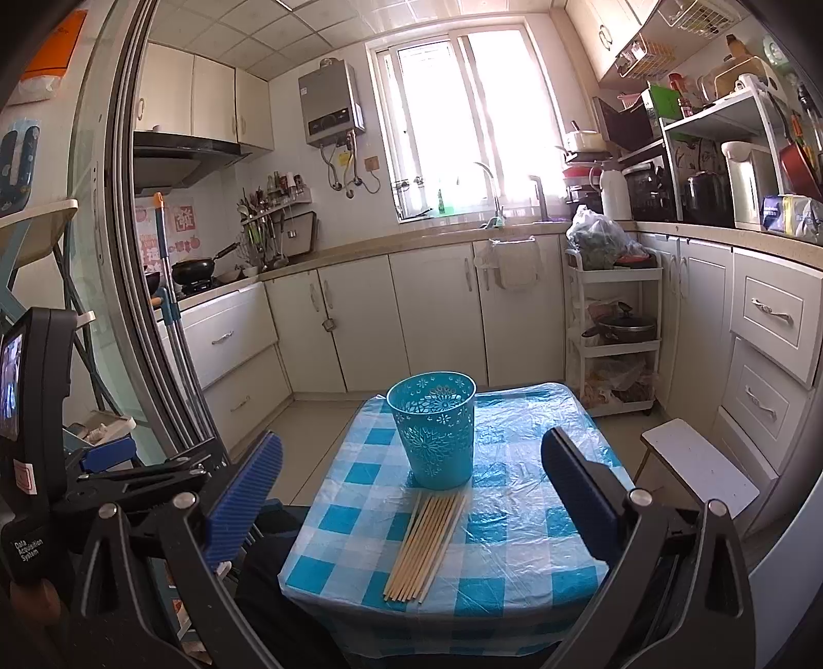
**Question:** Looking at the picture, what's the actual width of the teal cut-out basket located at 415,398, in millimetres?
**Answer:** About 109 mm across.

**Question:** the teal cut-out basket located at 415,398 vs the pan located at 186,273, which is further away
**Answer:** The pan is the more distant one.

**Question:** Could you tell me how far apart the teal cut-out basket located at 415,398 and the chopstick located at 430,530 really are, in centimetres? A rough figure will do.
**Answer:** Roughly 22 cm in a straight line.

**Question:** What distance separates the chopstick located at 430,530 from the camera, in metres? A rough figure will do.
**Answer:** 0.38 m from the camera.

